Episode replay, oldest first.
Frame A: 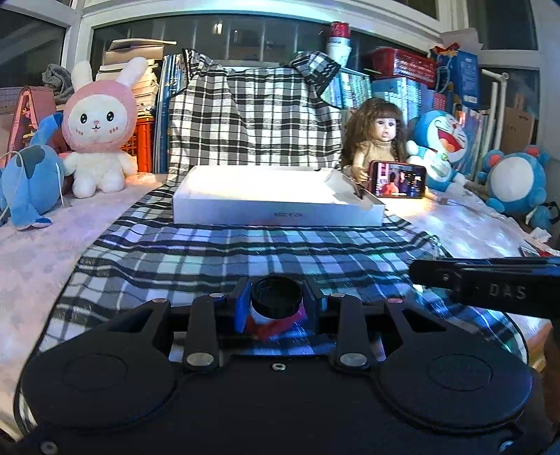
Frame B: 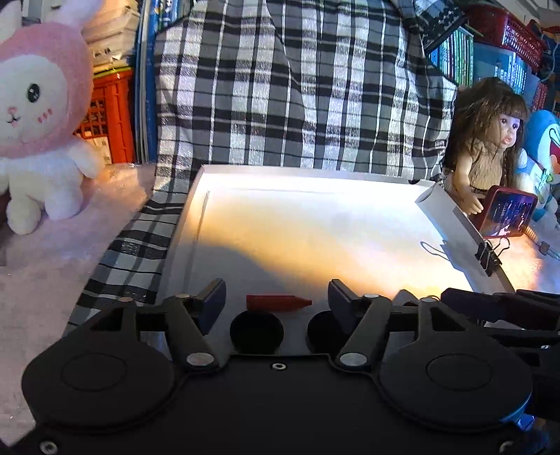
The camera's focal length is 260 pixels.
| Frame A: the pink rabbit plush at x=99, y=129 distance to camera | 15.2 inches. |
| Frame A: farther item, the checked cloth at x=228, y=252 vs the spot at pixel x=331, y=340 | The checked cloth at x=228, y=252. |
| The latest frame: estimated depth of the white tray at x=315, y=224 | 10.3 inches. |
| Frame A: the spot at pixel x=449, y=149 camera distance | 22.9 inches. |
